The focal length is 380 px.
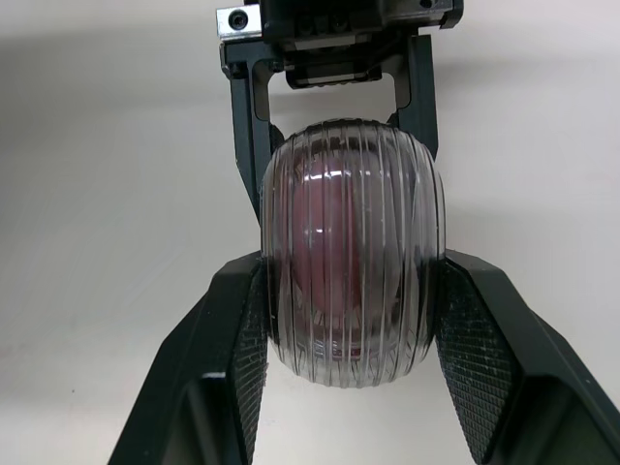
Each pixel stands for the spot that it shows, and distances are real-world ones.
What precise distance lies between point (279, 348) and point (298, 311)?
0.043 feet

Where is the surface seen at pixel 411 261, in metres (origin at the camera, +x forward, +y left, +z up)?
(0.081, -0.021, -0.006)

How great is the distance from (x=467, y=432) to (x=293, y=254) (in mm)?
50

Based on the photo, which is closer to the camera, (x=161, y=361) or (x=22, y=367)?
(x=161, y=361)

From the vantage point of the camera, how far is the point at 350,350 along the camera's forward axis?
0.084m

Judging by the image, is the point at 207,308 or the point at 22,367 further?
the point at 22,367

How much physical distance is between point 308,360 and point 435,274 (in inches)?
1.38

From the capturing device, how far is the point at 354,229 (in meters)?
0.079

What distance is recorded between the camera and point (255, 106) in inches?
5.32

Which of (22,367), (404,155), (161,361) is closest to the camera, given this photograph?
(161,361)

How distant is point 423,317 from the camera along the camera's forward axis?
0.282ft

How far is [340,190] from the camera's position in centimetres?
8.0

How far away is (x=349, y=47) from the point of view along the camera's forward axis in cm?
13.5

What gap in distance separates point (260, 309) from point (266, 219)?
2.2cm

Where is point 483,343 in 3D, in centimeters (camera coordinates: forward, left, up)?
(6.6, -3.0, -1.9)

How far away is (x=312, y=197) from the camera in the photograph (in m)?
0.082

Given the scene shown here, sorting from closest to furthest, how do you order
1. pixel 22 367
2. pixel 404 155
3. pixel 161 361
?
pixel 161 361
pixel 404 155
pixel 22 367

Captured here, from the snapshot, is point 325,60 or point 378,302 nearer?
point 378,302

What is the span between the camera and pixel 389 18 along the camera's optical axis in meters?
0.114

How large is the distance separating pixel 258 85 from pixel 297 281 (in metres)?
0.084

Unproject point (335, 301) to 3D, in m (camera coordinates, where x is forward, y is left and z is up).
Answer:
(0.081, -0.005, -0.015)

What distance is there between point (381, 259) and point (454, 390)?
0.033 m

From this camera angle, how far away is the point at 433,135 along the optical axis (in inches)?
5.07
